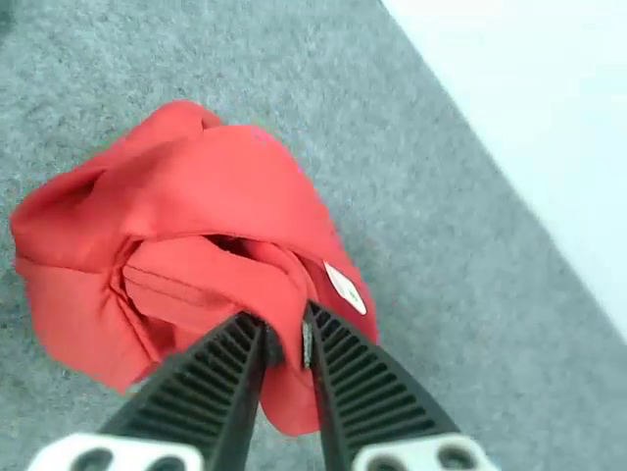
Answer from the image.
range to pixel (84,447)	71 millimetres
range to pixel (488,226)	435 millimetres
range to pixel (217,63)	353 millimetres
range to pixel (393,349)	372 millimetres
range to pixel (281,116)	368 millimetres
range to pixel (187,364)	97 millimetres
